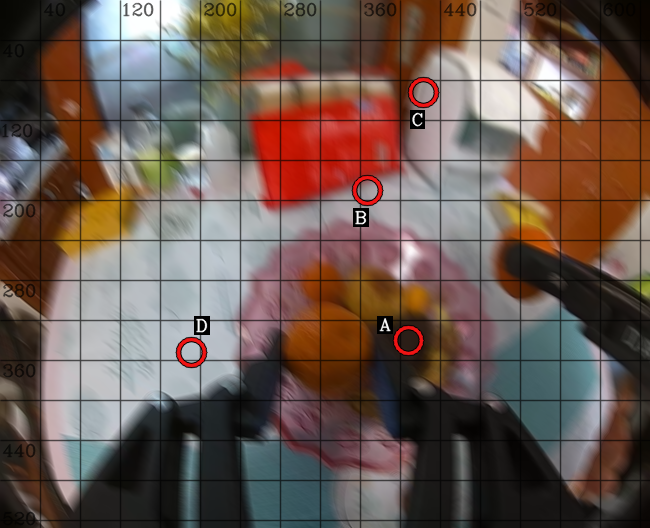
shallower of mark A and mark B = mark A
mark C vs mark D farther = mark C
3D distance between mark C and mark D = 23.3 inches
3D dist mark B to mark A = 12.0 inches
